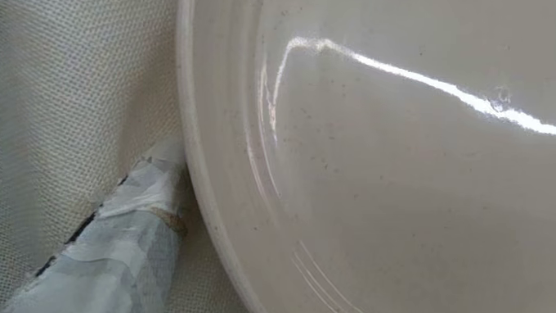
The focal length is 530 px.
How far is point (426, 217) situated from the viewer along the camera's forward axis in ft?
0.451

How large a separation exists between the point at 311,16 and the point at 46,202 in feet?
0.224

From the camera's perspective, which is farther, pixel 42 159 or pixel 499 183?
pixel 499 183

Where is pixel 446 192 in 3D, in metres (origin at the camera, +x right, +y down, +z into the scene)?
(0.046, 0.010, 0.140)

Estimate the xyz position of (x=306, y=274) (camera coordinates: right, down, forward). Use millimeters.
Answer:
(6, 26, 117)

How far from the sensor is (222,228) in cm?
9.6

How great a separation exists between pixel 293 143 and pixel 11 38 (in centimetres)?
5.8

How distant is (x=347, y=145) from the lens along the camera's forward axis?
128 mm

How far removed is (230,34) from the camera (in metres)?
0.112

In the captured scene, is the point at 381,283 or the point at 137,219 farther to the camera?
the point at 381,283

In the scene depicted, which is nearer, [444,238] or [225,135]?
[225,135]

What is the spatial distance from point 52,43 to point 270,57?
42 mm

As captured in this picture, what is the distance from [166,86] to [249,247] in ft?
0.118

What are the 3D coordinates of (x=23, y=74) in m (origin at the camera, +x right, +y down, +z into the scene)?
(-0.047, -0.015, 0.109)

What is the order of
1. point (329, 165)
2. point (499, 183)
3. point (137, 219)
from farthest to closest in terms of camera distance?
point (499, 183), point (329, 165), point (137, 219)

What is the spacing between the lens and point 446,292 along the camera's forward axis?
0.138m

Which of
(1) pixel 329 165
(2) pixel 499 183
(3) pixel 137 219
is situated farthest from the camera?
(2) pixel 499 183

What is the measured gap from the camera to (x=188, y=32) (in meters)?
0.097

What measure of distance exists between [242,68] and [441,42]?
5.7 centimetres

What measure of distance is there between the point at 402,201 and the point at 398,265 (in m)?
0.017

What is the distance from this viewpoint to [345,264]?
0.125 metres

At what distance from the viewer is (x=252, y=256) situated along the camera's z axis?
0.345 ft

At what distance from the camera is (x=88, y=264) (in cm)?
8.5
